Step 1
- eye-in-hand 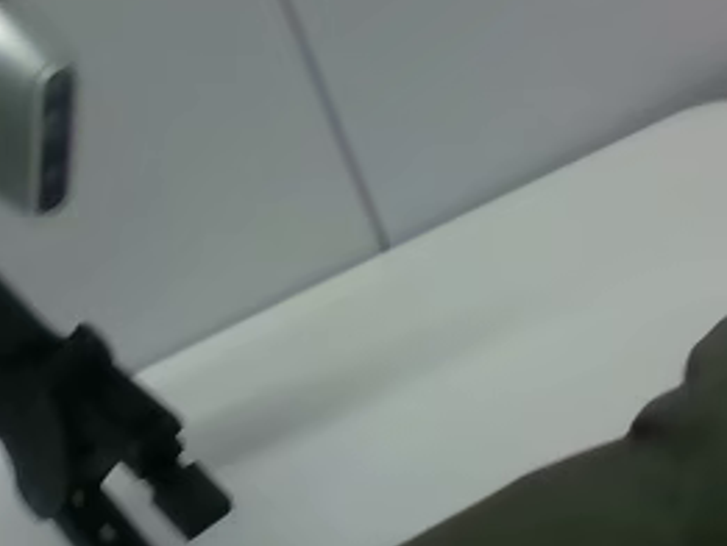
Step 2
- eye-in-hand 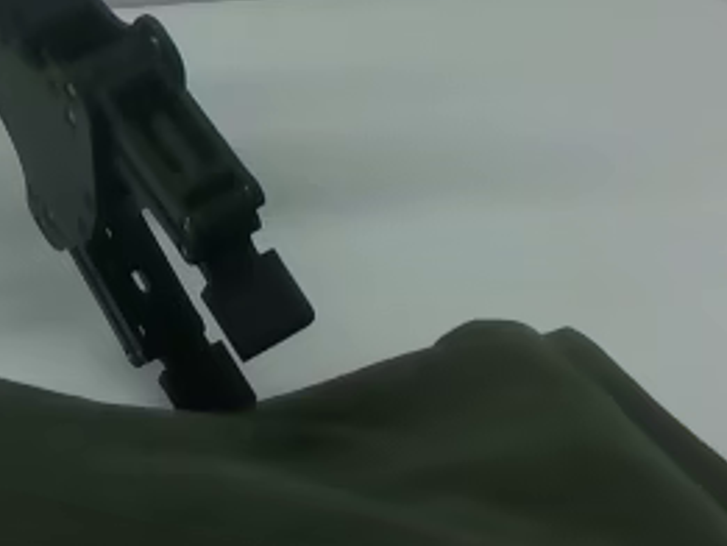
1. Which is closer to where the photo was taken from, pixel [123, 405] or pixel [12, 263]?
Looking at pixel [123, 405] and pixel [12, 263], the camera sits closer to pixel [123, 405].
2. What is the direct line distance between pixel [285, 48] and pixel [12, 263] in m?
The distance separating pixel [285, 48] and pixel [12, 263] is roughly 0.233m.
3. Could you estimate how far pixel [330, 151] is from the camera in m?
The camera's distance to pixel [330, 151] comes out to 0.617m.
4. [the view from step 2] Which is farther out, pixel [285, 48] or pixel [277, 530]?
From the camera's viewpoint, the farther of pixel [285, 48] and pixel [277, 530] is pixel [285, 48].
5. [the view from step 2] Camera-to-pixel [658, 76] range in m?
By my estimate, pixel [658, 76] is 0.701m from the camera.
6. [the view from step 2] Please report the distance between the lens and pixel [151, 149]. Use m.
The depth of pixel [151, 149] is 0.399m.
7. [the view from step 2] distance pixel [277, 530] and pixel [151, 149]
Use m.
Taking depth into account, pixel [277, 530] and pixel [151, 149] are 0.095m apart.
